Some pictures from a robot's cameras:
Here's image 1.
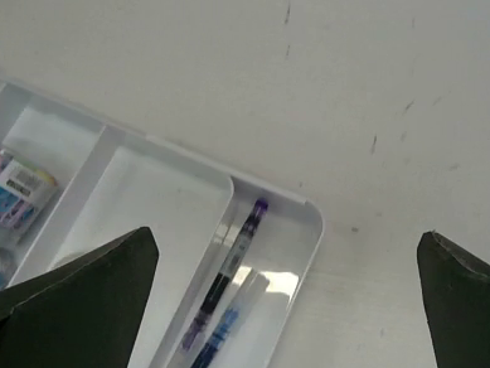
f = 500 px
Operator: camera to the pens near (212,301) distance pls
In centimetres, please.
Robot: 33.6
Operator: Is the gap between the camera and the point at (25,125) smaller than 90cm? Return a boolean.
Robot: true
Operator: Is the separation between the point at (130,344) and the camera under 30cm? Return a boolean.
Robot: true
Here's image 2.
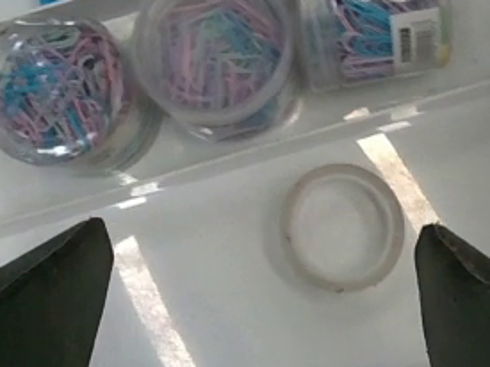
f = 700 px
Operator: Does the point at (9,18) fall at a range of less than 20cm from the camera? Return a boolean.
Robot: false
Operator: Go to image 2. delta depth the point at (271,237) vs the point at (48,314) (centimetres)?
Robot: 17.9
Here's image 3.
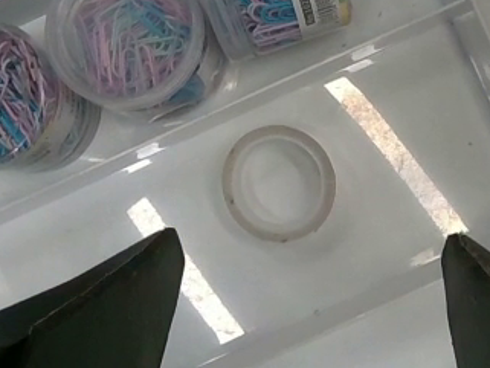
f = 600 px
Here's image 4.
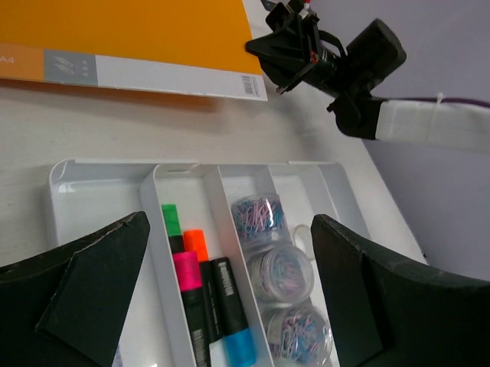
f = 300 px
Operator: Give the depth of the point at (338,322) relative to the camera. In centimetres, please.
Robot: 11.1
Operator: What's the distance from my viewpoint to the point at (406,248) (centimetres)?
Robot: 60.4
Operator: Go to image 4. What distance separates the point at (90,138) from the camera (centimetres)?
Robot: 29.2
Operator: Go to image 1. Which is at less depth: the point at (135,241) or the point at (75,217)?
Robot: point at (135,241)
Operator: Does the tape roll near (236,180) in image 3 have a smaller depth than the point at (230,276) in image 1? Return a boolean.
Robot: true
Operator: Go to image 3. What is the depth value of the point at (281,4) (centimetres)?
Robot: 23.0
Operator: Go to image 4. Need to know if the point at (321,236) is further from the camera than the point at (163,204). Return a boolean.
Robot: false
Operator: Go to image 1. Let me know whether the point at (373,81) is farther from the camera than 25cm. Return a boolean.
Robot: true
